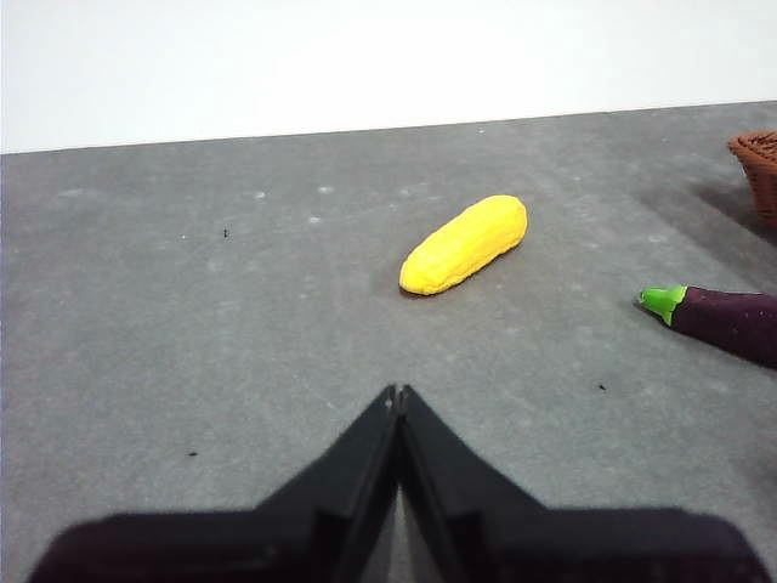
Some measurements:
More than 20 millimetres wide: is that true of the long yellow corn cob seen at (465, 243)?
yes
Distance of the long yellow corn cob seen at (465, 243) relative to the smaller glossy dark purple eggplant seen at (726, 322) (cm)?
roughly 16.5 centimetres
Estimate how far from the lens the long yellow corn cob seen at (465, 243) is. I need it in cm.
38.3 centimetres, roughly.
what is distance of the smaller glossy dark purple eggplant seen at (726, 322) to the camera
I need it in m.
It's about 0.323 metres away.
